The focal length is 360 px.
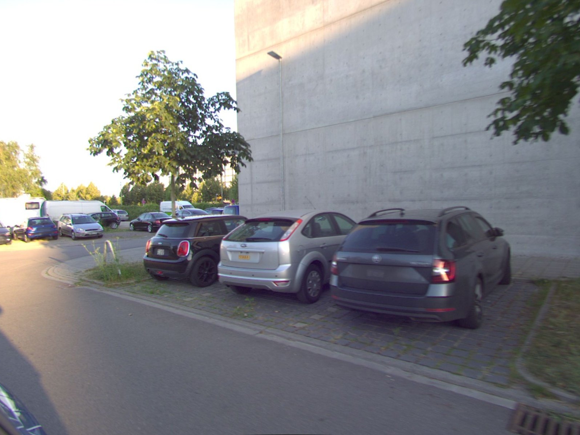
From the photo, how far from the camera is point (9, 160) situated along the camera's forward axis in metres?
52.2

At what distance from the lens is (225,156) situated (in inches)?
417

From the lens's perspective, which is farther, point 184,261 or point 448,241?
point 184,261

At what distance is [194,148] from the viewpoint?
921 cm

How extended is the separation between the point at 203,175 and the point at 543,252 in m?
8.69

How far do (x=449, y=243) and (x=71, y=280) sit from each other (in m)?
8.76

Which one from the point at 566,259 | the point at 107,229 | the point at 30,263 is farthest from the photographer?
the point at 107,229

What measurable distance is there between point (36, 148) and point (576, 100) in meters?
64.9

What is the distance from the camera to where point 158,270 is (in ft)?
24.8

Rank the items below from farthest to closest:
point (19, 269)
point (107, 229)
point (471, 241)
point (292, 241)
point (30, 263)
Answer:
point (107, 229) → point (30, 263) → point (19, 269) → point (292, 241) → point (471, 241)

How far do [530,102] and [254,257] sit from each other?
3.99 meters

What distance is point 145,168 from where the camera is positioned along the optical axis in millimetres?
8699

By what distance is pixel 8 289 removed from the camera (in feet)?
25.8

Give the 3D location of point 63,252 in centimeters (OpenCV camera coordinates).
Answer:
(-1051, 155, 1681)

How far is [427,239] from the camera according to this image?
398 centimetres

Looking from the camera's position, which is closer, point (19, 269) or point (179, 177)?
point (179, 177)

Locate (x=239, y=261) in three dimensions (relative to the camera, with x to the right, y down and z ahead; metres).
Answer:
(-0.80, 0.69, 5.78)

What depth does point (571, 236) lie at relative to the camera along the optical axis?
8530mm

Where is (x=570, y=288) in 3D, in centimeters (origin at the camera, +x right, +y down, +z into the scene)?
(442, 109, 570)

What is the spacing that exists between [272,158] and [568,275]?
10.4m

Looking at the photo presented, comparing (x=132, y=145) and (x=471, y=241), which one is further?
(x=132, y=145)

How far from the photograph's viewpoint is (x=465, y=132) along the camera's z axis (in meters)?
9.98

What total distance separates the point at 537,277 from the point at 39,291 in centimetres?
985
